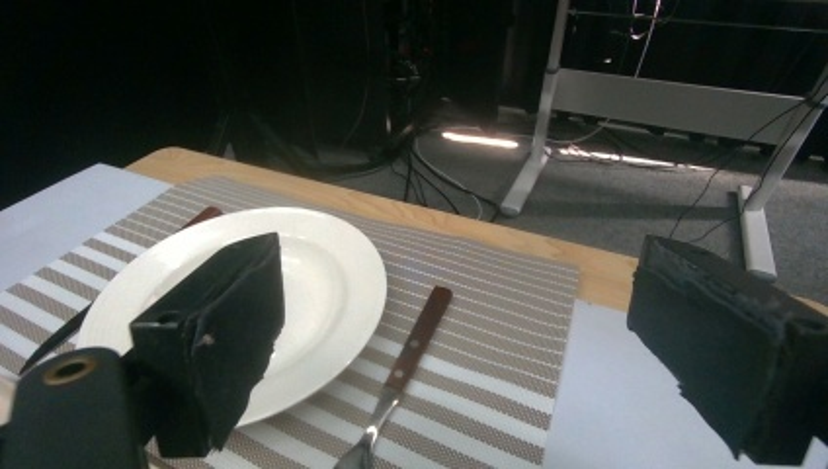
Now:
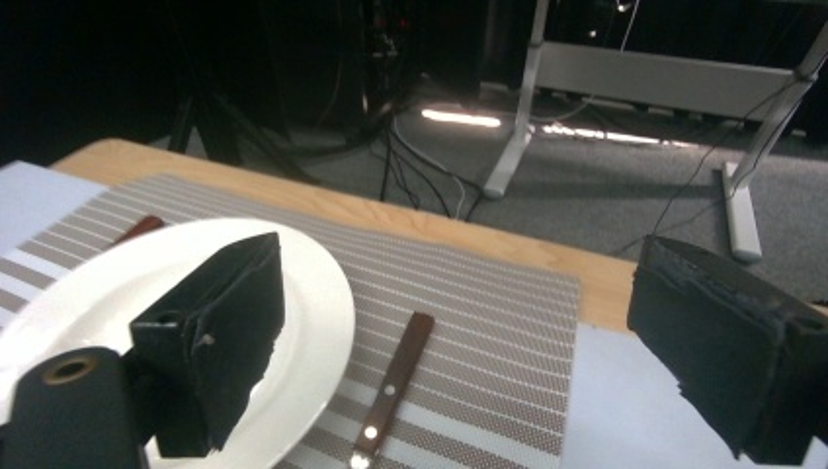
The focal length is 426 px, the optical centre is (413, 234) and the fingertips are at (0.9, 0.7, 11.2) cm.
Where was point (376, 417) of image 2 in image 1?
[403, 364]
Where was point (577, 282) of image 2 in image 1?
[577, 270]
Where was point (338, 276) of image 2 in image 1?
[373, 253]
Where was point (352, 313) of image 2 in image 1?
[384, 284]
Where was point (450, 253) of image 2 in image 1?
[466, 243]
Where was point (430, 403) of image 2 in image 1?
[446, 356]
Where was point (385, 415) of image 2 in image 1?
[410, 363]
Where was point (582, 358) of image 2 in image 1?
[578, 327]
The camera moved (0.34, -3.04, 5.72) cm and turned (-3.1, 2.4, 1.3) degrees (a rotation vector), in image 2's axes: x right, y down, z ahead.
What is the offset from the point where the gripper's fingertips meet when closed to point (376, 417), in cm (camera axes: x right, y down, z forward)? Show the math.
Same point in image 1: (403, 364)
Lens distortion: small
Corrected for the turn = (403, 364) rotated by (3.1, -2.4, -1.3) degrees = (388, 340)
Shift in y = 340 - 417 = -77 px
Pixels from centre = 340 - 234 = 106 px
Depth = (focal length * move down - pixels from centre * move ahead) / shift = (426 * (-3.04) - 106 * 5.72) / (-77) = (-1295.04 - 606.32) / (-77) = -1901.36 / (-77) = 24.7 cm
Right of the camera: about -2.1 cm
Down from the camera: about 10.8 cm
Offset = (right, down, depth) - fingertips = (-2.1, 10.8, 24.7) - (0.9, 0.7, 11.2) = (-3.0, 10.1, 13.5) cm
Would closing now pinch that exact spot? no
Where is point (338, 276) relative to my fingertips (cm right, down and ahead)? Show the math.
Same point in image 1: (373, 253)
Lens distortion: small
Corrected for the turn = (373, 253) rotated by (3.1, -2.4, -1.3) degrees = (355, 231)
Shift in y = 231 - 276 = -45 px
Pixels from centre = 231 - 234 = -3 px
Depth = (focal length * move down - pixels from centre * move ahead) / shift = (426 * (-3.04) - (-3) * 5.72) / (-45) = (-1295.04 - (-17.16)) / (-45) = -1277.88 / (-45) = 28.4 cm
Right of the camera = (x - centre x) * depth / focal length = (338 - 413) * 28.4 / 426 = -5.0 cm
Down from the camera = (y - centre y) * depth / focal length = (276 - 234) * 28.4 / 426 = 2.8 cm
Offset = (right, down, depth) - fingertips = (-5.0, 2.8, 28.4) - (0.9, 0.7, 11.2) = (-5.9, 2.1, 17.2) cm
Would closing now pinch that exact spot? no
